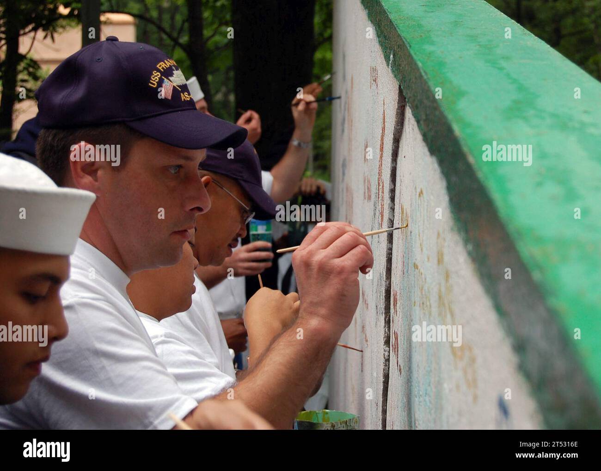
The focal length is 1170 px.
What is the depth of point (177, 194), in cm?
141.6
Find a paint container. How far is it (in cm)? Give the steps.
Pixel: (326, 420)
Opposite edges: (294, 420), (358, 421)
Size in the image = √((358 - 294)² + (421 - 420)²) = 64 px
True size ≈ 9.3 cm
Distance = focal length × true size / size in the image = 1170 × 9.3 / 64 = 170.0 cm
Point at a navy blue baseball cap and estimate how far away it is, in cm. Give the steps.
Pixel: (131, 96)
Opposite edges: (48, 76), (246, 132)
Size in the image = √((246 - 48)² + (132 - 76)²) = 206 px
True size ≈ 25.1 cm
Distance = focal length × true size / size in the image = 1170 × 25.1 / 206 = 142.6 cm
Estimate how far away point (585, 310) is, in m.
0.873
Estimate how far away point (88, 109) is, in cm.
139.8
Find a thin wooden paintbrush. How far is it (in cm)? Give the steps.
Pixel: (364, 233)
Opposite edges: (276, 251), (408, 224)
Size in the image = √((408 - 276)² + (251 - 224)²) = 135 px
True size ≈ 17.2 cm
Distance = focal length × true size / size in the image = 1170 × 17.2 / 135 = 149.1 cm
